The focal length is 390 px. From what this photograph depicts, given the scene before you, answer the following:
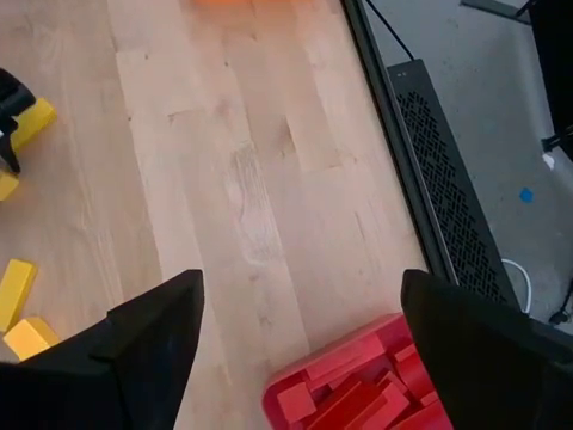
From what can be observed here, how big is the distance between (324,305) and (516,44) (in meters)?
1.532

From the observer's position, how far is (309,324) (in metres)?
0.436

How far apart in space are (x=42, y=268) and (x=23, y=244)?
0.036 meters

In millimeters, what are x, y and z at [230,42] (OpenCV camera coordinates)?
(-72, -221, 491)

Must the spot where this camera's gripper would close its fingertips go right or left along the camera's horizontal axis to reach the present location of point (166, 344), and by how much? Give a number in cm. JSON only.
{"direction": "left", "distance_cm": 3.0}

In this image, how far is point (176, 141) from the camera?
46.1 cm

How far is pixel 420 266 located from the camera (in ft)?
1.502

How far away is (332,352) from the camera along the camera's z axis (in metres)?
0.379

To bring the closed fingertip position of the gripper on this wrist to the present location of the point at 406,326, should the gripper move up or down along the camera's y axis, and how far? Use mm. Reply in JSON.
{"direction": "down", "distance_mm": 97}

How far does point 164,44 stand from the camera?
0.482 m

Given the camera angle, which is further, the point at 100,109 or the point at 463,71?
the point at 463,71

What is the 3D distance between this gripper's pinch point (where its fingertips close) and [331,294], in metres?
0.346

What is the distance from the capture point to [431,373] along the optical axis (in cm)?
9.3

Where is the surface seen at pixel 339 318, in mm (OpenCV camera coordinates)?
(60, 117, 440)

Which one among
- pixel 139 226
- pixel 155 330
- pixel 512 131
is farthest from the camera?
pixel 512 131

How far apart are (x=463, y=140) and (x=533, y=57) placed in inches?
17.79

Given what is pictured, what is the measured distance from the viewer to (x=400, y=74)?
80.1cm

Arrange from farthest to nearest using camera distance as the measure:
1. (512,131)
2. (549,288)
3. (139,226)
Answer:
(512,131) → (549,288) → (139,226)

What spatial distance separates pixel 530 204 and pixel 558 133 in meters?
0.280

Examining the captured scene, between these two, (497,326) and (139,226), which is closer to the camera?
(497,326)

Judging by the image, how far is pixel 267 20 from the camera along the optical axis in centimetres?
50.1

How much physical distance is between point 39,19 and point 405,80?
64.4cm

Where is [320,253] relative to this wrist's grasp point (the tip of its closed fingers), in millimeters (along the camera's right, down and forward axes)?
(33, 26, 343)

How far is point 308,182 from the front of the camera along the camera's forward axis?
0.466 metres

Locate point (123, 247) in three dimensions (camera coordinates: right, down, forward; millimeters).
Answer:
(-188, 38, 434)

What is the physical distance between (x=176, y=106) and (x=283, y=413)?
0.365 meters

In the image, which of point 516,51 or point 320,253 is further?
point 516,51
